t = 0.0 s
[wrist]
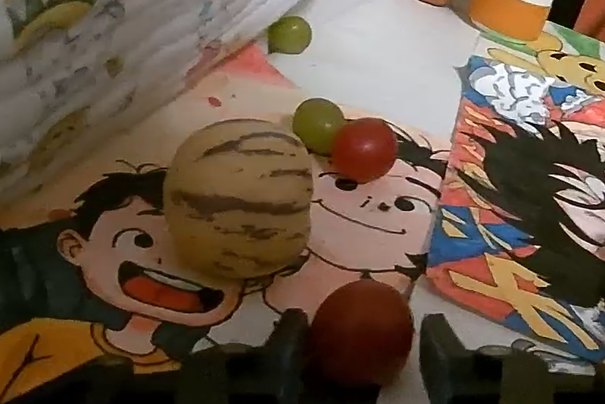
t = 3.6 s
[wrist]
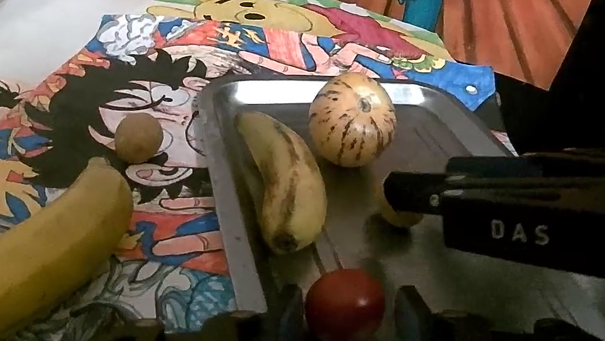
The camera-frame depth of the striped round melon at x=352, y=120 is 23 cm.
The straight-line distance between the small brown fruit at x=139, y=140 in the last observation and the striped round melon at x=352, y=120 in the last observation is 11 cm.
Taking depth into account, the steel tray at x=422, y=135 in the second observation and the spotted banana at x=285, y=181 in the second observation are 15 cm apart.
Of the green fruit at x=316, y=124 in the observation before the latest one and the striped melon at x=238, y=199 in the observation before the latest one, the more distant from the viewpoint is the green fruit.
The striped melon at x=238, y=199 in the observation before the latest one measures 5 cm across.
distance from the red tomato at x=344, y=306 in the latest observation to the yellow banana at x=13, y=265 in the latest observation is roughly 12 cm
